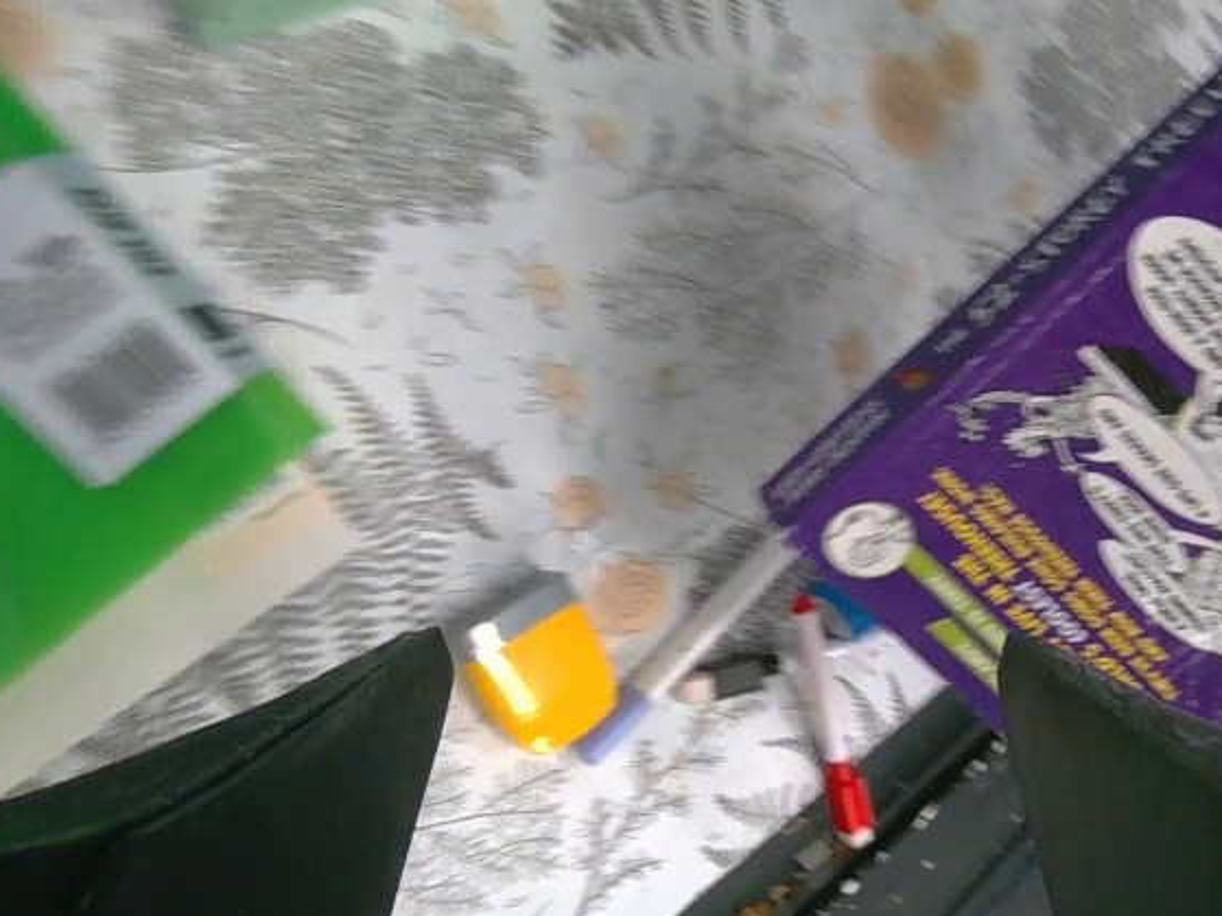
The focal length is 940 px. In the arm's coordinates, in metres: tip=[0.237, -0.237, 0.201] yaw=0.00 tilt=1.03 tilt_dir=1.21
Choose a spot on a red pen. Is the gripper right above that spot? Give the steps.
Red pen: pixel (847, 792)
Where the gripper would land: (432, 617)
Offset right in the picture ~ 0.165 m
Offset up in the picture ~ -0.072 m
Picture right, in the arm's axes = (cos(yaw), sin(yaw)) = (cos(0.00), sin(0.00)) = (1.000, 0.000)
Picture up, in the arm's axes = (-sin(yaw), cos(yaw)) = (0.000, 1.000)
Move = offset right * picture right + offset up * picture up = 0.165 * (1.000, 0.000) + (-0.072) * (0.000, 1.000) = (0.165, -0.072) m
Target = tip + move = (0.237, -0.237) + (0.165, -0.072) = (0.402, -0.309) m
Length of the move = sqrt(0.165**2 + (-0.072)**2) = 0.180 m
Lined up (within 0.02 m)? 0.180 >= 0.02, so no
